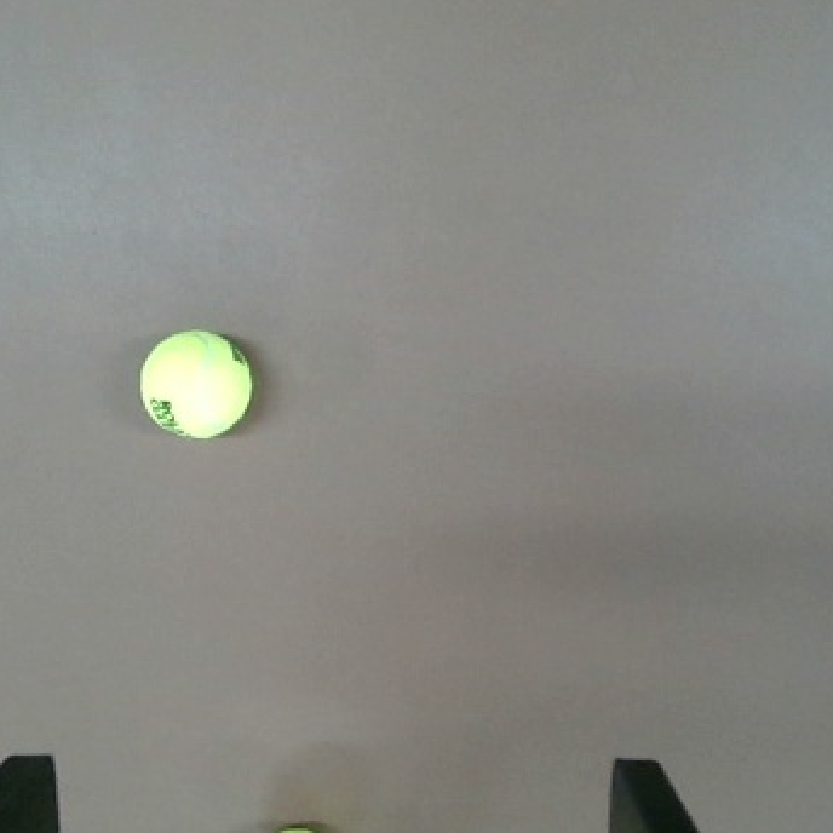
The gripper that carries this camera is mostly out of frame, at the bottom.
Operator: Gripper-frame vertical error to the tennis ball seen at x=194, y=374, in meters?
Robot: 0.077 up
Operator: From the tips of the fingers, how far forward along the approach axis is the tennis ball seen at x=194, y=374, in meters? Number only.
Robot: 0.412
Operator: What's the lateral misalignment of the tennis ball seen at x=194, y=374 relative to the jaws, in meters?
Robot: 0.110 to the left
